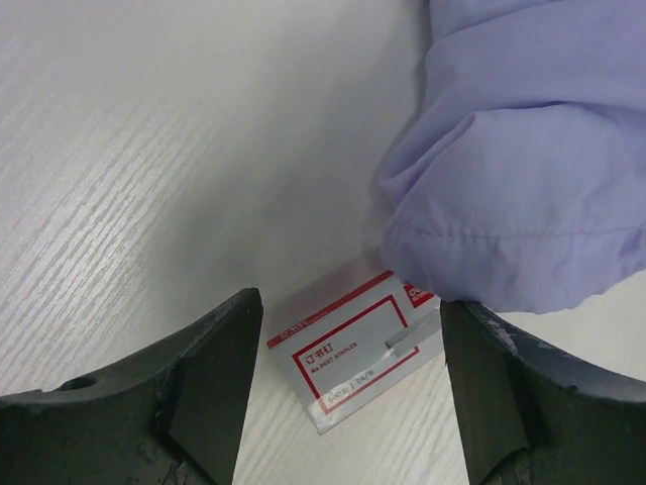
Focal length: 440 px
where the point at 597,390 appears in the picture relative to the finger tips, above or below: below
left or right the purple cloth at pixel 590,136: right
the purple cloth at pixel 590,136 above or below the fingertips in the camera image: above
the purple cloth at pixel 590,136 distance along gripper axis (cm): 2
